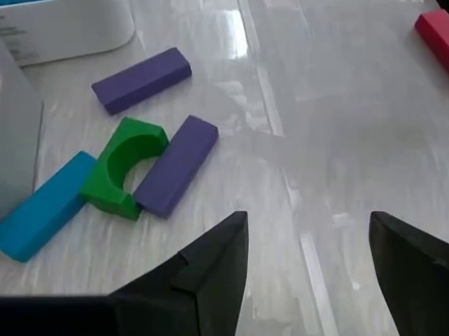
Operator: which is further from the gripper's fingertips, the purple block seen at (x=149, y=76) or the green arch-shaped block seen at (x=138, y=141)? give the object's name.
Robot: purple block
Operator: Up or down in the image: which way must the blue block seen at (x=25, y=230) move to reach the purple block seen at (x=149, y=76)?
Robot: up
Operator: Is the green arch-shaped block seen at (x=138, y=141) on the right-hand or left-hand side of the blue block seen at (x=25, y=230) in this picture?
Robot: right
